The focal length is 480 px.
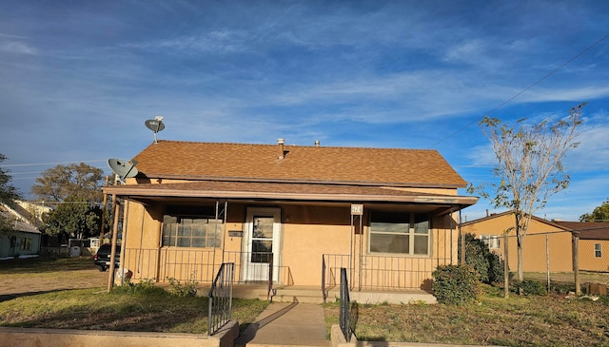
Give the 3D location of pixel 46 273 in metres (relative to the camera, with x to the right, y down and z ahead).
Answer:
(-10.45, 4.04, 19.50)

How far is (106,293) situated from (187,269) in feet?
7.12

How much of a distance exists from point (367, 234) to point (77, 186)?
161 feet

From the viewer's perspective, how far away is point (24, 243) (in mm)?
35812

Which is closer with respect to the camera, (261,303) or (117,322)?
(117,322)

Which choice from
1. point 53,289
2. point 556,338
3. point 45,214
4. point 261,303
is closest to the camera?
point 556,338

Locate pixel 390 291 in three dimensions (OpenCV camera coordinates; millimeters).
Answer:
(2069, 2835, 11578)

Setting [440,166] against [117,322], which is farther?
[440,166]

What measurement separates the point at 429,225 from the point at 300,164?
414 centimetres

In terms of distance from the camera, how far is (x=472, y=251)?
57.8 feet

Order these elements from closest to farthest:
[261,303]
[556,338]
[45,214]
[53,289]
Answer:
1. [556,338]
2. [261,303]
3. [53,289]
4. [45,214]

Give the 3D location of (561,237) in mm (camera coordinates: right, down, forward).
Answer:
(16341, 4047, 30594)

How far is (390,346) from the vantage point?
5.54 m

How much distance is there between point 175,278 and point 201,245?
1.06 meters

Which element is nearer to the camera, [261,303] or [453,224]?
[261,303]

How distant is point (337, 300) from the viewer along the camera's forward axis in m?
11.0

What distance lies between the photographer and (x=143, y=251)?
12.6 m

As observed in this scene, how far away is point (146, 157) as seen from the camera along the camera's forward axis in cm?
1400

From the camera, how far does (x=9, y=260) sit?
102 ft

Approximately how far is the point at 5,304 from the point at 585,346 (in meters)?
10.7

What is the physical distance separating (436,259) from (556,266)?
21.2m

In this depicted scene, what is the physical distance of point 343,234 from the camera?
42.3 ft

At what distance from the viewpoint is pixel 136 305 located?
971 centimetres
